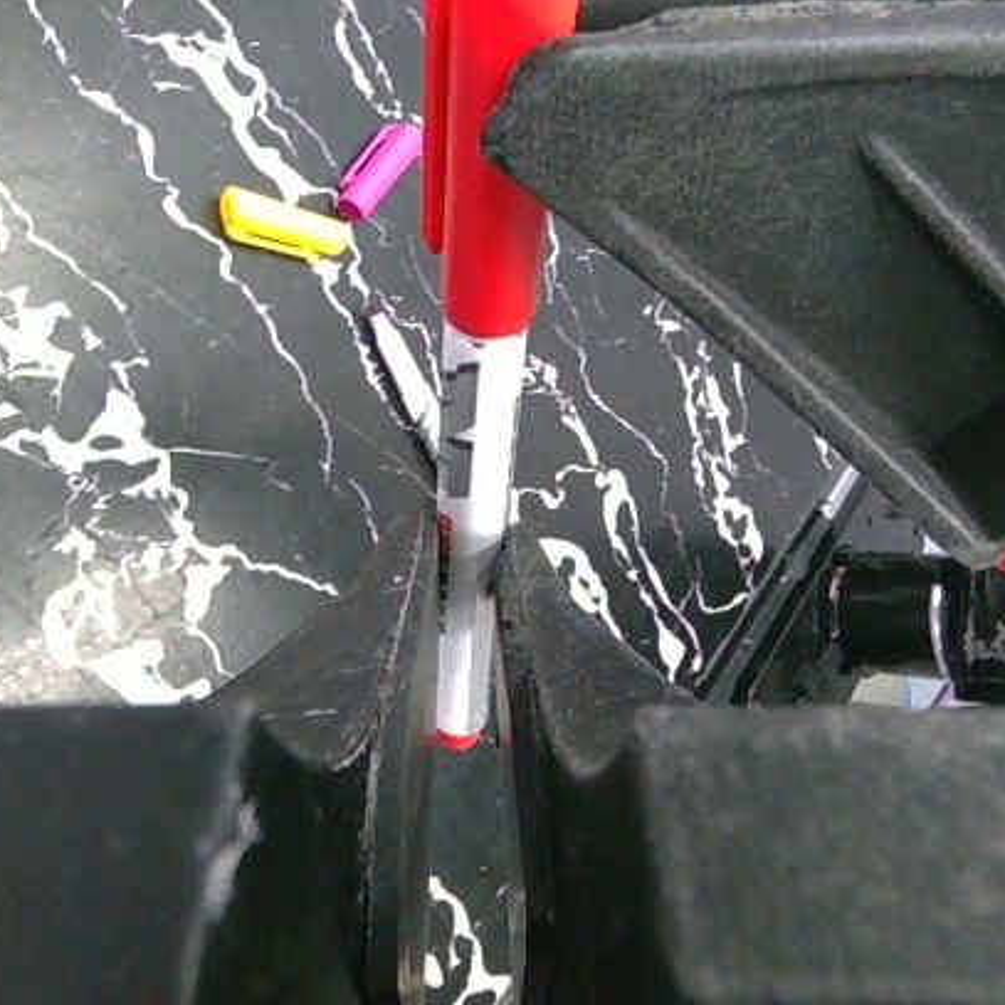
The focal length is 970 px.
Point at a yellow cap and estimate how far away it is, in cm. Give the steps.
Position in the image: (258, 221)
Edge pixels: (221, 208), (343, 249)
Span in the image = sqrt((343 - 221)^2 + (249 - 208)^2) = 129 px
True span ≈ 4.1 cm
Depth = focal length * true span / span in the image = 970 * 4.1 / 129 = 30.8 cm
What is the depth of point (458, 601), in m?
0.146
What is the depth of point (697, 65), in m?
0.085
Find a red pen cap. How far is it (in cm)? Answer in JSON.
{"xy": [500, 3], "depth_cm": 8.7}
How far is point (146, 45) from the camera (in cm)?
28.4
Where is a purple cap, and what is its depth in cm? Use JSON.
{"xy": [388, 154], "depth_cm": 32.8}
